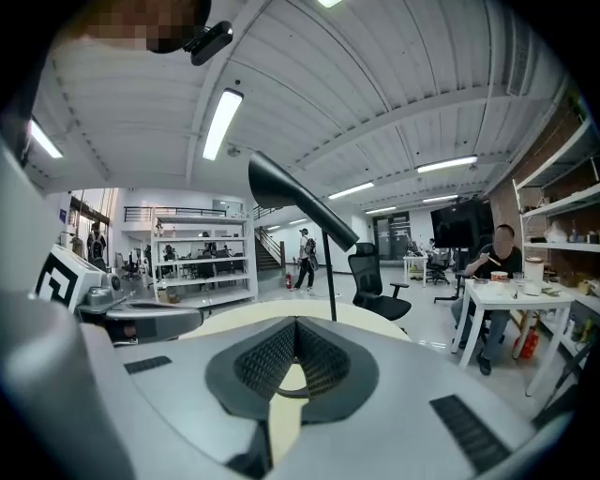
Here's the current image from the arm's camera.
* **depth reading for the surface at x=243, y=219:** 3.19 metres.
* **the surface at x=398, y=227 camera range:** 5.09 metres.
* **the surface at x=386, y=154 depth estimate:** 2.37 metres.
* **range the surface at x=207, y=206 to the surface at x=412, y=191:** 10.20 metres.
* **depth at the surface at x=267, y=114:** 1.52 metres.
